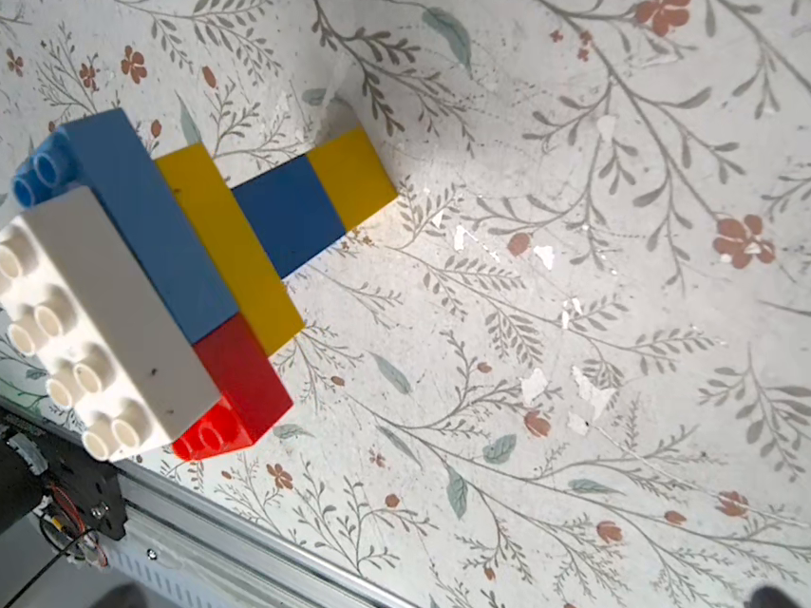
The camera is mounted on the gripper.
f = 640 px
Sweeping the blue building block at [284, 199] away from the white lego brick at [56, 266] means moving it which way in the image, left or right? right
If the white lego brick at [56, 266] and the blue building block at [284, 199] were packed into a tray keeping their left-to-right order from the photo, which end would the blue building block at [284, 199] go in, left or right? right
